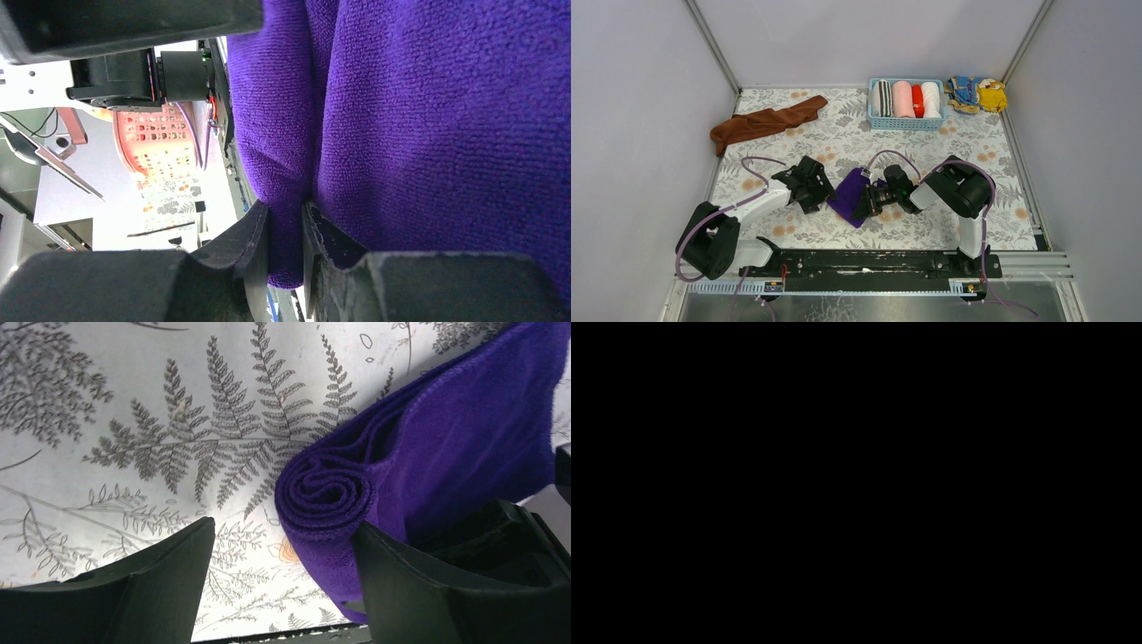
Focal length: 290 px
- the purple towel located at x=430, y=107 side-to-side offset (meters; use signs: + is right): 0.037
